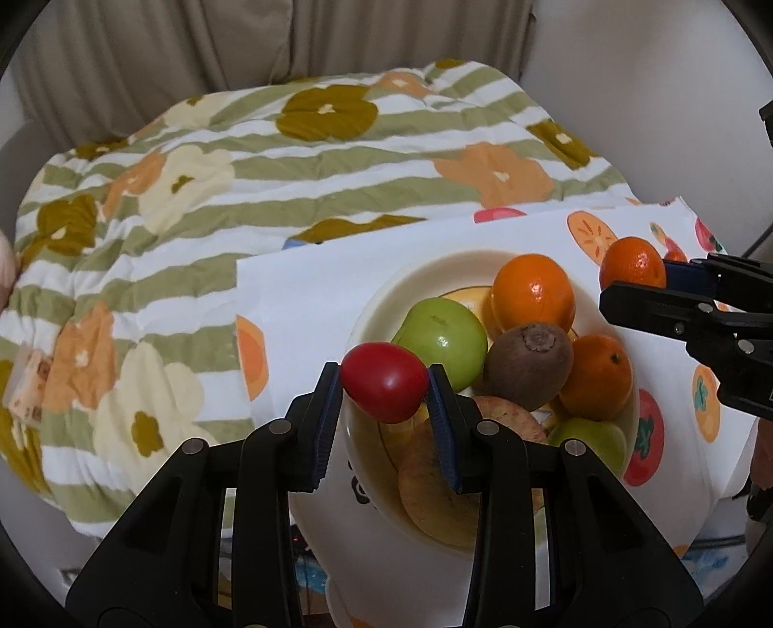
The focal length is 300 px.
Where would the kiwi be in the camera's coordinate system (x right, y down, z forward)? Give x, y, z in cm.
(6.9, 3.2, 12.7)
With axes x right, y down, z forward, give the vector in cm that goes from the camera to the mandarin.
(10.4, -1.4, 9.4)
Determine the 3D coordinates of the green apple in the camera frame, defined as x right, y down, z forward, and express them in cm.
(2.9, 2.1, 14.3)
